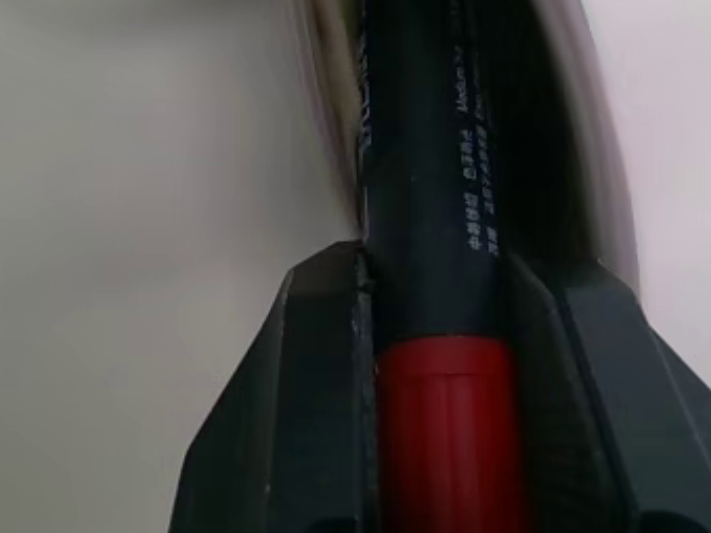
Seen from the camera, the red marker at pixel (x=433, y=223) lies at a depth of 9 cm.
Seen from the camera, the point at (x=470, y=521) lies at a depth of 8 cm.
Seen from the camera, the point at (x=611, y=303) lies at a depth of 8 cm.
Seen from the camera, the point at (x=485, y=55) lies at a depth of 11 cm.
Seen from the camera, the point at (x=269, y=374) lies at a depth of 7 cm.
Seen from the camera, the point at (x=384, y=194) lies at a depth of 10 cm.
